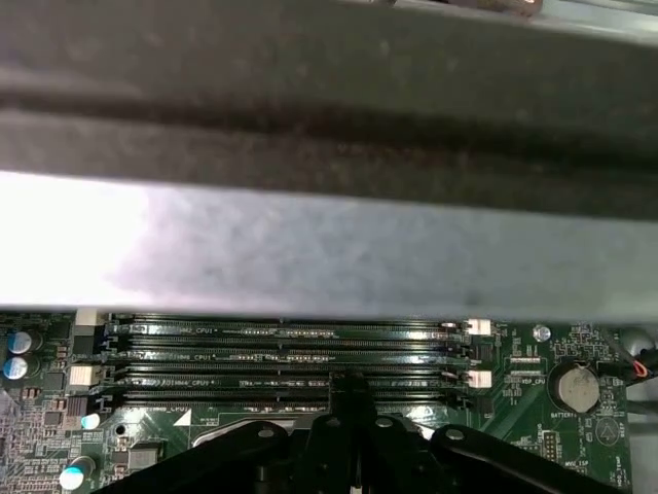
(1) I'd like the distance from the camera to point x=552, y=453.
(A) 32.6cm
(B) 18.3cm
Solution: (B) 18.3cm
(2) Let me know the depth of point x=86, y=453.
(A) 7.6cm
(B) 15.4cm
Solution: (B) 15.4cm
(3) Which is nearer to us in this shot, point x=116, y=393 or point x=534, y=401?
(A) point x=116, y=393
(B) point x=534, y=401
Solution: (A) point x=116, y=393
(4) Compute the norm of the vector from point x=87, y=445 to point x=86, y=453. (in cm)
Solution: 0.3cm.
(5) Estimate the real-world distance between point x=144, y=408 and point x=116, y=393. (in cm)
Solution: 1.2cm.
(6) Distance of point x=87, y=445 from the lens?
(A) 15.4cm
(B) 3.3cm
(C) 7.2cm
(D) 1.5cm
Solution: (A) 15.4cm
